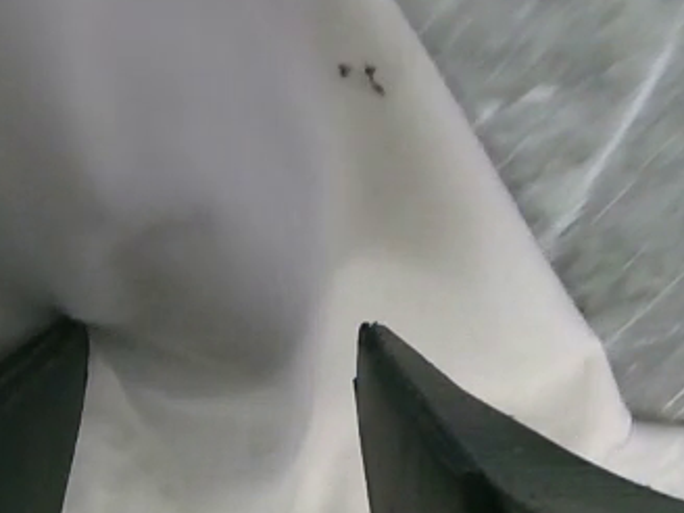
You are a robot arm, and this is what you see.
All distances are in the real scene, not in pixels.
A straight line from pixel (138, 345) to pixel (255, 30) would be 63 millimetres long.
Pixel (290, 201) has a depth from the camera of 153 millimetres.
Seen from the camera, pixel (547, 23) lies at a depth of 166 millimetres.
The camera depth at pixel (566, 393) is 253 millimetres.
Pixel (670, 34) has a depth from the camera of 188 millimetres.
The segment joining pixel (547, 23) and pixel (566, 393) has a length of 125 millimetres.
